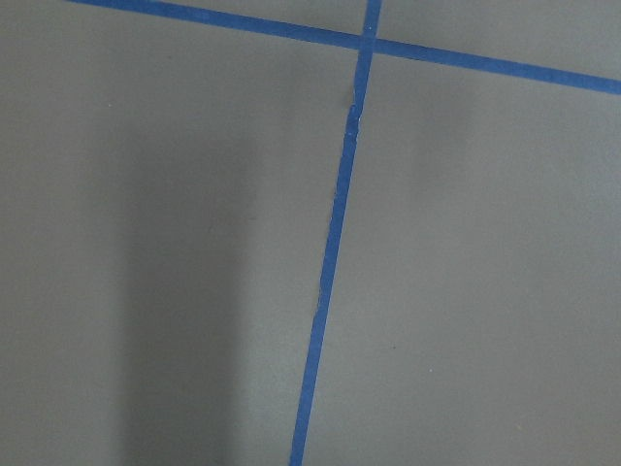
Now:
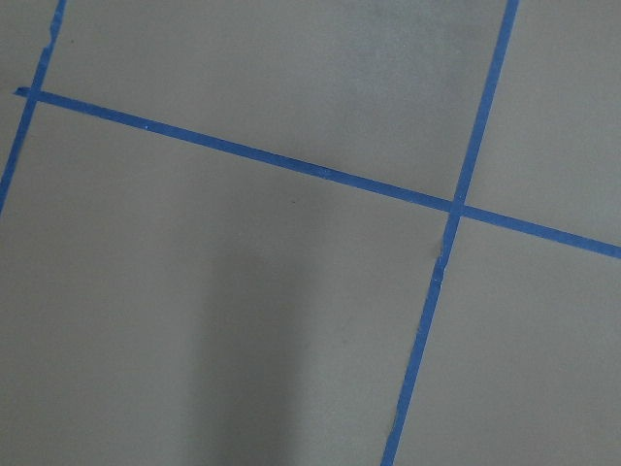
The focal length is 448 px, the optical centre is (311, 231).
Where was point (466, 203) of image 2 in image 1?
[377, 36]
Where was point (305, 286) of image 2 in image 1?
[197, 159]
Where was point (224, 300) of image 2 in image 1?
[104, 187]
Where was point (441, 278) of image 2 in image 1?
[357, 130]
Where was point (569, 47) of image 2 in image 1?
out of view
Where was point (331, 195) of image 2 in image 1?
[214, 43]
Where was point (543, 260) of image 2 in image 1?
[472, 96]
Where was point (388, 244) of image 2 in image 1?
[290, 96]
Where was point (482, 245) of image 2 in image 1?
[401, 85]
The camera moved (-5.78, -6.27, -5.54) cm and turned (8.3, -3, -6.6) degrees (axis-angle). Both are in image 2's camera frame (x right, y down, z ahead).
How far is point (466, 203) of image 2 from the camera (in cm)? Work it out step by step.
In image 1: (377, 36)
Lens distortion: small
Without the rotation = (377, 36) rotated by (-8.3, 3, 6.6) degrees = (415, 117)
Shift in y = 117 - 203 = -86 px
Pixels from centre = 117 - 231 = -114 px
Depth = (focal length * move down - pixels from centre * move ahead) / shift = (448 * (-6.27) - (-114) * (-5.54)) / (-86) = (-2808.96 - 631.56) / (-86) = -3440.52 / (-86) = 40.0 cm
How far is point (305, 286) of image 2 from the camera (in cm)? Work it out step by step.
In image 1: (197, 159)
Lens distortion: small
Without the rotation = (197, 159) rotated by (-8.3, 3, 6.6) degrees = (228, 214)
Shift in x = 228 - 305 = -77 px
Pixels from centre = 228 - 311 = -83 px
Depth = (focal length * move right - pixels from centre * move ahead) / shift = (448 * (-5.78) - (-83) * (-5.54)) / (-77) = (-2589.44 - 459.82) / (-77) = -3049.26 / (-77) = 39.6 cm
